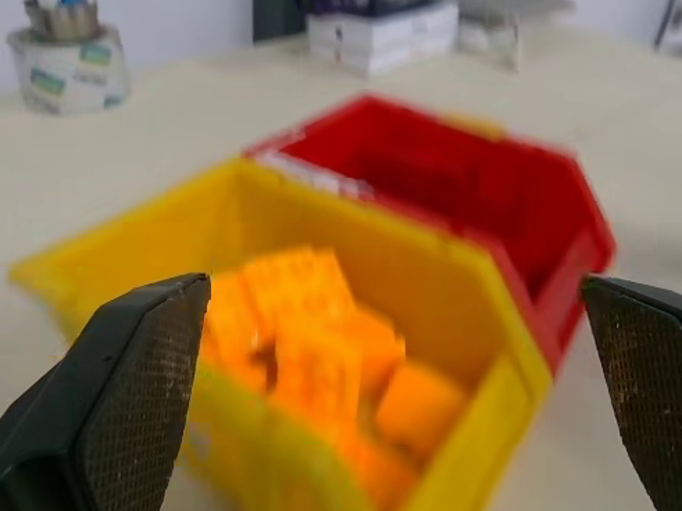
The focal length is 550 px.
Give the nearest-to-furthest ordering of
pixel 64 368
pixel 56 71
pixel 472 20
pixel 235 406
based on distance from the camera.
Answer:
pixel 64 368
pixel 235 406
pixel 56 71
pixel 472 20

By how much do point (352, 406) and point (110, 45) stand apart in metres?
0.43

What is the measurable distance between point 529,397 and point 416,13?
0.55 meters

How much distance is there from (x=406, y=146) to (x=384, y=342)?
14.7cm

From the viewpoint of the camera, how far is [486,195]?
31.9 cm

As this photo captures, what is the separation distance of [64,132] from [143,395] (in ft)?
1.50

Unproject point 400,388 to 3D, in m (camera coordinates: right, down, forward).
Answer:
(0.024, 0.054, 0.225)

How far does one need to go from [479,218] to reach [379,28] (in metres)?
0.36

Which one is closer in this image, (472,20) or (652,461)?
(652,461)

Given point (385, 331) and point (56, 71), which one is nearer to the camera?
point (385, 331)

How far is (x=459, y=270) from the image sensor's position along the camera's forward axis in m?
0.22

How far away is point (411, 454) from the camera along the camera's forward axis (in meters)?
0.21

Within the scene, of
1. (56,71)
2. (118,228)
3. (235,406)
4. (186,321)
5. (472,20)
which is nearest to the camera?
(186,321)

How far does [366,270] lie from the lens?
24.8 cm

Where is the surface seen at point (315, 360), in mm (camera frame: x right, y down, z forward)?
(-9, 39, 207)

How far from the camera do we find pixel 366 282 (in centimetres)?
25.1

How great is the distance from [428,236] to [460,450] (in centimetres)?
8.5

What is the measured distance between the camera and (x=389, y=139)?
0.34 metres

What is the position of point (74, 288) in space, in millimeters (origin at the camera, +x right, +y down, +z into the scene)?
(-92, 11, 190)

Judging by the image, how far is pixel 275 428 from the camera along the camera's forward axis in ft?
0.47

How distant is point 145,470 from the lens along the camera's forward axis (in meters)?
0.07

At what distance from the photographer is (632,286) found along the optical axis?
0.09m

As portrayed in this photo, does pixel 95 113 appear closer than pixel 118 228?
No
